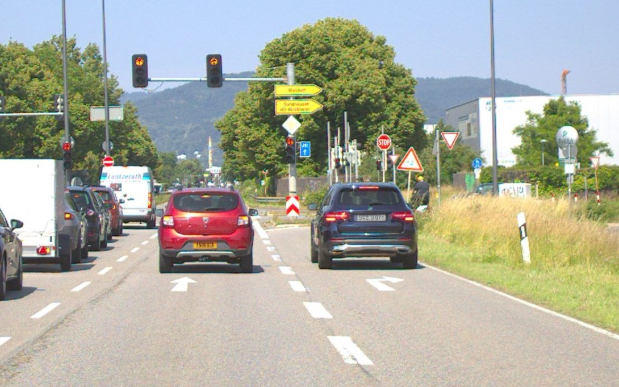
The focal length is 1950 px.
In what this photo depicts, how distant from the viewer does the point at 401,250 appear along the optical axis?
3562 cm

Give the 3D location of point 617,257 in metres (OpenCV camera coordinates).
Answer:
(5.51, 1.15, 35.05)

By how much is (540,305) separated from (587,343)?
6.11 metres

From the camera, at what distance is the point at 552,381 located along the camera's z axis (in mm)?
15643

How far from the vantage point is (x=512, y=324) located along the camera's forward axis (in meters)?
22.1

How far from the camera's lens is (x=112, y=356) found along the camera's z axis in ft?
58.2

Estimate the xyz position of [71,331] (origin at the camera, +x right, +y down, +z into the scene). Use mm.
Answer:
(-2564, 1472, 20888)

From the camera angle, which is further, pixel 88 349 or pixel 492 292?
pixel 492 292

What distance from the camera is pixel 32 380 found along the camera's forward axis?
15.5 m

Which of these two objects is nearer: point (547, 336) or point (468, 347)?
point (468, 347)

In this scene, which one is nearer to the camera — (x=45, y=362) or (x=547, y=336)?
(x=45, y=362)

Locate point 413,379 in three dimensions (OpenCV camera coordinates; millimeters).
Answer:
(840, 1486, 15677)

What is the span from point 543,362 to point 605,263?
698 inches

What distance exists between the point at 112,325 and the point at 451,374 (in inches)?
258

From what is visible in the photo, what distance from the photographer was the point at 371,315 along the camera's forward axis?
2337 cm

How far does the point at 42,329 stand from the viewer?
2083 cm

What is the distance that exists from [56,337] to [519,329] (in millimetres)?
4962

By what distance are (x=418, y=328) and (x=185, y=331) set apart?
2675 millimetres

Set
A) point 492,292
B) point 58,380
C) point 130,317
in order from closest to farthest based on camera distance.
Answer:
1. point 58,380
2. point 130,317
3. point 492,292

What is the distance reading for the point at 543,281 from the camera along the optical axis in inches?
1181

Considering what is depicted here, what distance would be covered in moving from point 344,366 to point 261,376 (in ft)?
3.56

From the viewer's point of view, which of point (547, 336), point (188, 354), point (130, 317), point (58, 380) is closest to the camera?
point (58, 380)

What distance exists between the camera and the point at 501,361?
17.3 m
